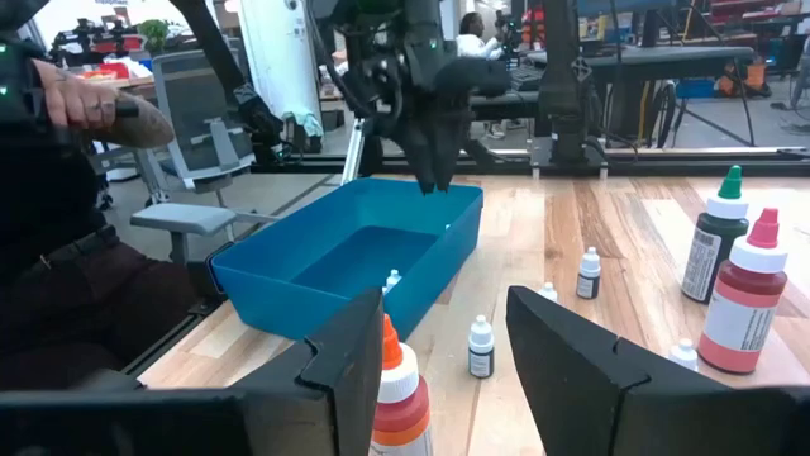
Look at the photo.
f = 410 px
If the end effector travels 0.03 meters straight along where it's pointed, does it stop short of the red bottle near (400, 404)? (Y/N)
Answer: Y
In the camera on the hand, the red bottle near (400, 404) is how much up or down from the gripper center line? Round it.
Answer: down by 0.09 meters
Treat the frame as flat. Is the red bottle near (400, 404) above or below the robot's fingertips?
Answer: below
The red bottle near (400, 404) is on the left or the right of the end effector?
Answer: left
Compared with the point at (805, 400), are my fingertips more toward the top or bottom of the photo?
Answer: top
